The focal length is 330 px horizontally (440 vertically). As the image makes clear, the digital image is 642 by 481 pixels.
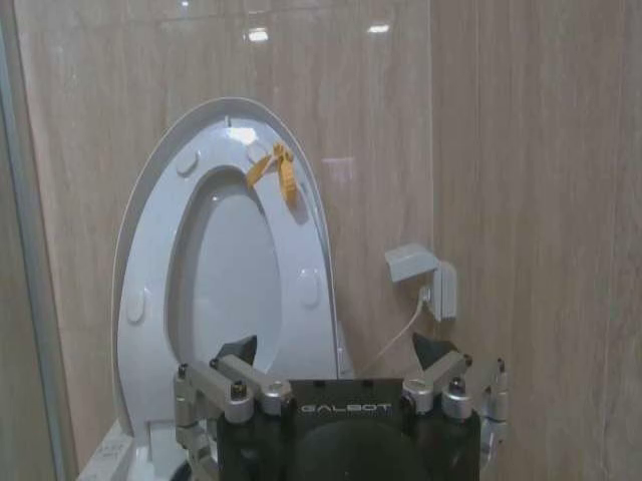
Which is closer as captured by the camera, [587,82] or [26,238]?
[587,82]

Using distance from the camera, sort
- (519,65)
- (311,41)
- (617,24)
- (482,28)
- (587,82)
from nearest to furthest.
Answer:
1. (617,24)
2. (587,82)
3. (519,65)
4. (482,28)
5. (311,41)

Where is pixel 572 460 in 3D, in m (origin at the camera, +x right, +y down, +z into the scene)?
(0.317, 0.206, 0.416)

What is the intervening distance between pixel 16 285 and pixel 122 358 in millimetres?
562

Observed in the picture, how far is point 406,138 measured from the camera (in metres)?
0.889

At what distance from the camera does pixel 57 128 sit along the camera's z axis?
875mm

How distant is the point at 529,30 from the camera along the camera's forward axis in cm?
47.4

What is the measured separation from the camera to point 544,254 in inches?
17.97

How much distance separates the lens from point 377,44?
2.820 ft

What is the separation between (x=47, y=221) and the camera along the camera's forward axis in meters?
0.899

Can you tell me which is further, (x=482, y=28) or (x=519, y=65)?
(x=482, y=28)

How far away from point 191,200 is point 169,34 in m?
0.460

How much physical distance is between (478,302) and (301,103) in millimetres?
571

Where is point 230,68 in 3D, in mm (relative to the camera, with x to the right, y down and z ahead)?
(-250, -351, 861)

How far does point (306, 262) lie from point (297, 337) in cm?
9.5

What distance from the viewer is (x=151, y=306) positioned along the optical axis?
0.562 m

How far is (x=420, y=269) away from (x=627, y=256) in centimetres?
45.2

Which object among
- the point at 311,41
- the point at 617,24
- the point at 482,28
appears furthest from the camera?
the point at 311,41

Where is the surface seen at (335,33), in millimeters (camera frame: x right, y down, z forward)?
(28, -417, 854)

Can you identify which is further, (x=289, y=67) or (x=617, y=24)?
(x=289, y=67)

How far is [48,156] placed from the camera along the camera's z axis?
0.883 m

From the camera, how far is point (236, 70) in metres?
0.861

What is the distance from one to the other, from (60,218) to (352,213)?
2.653 ft
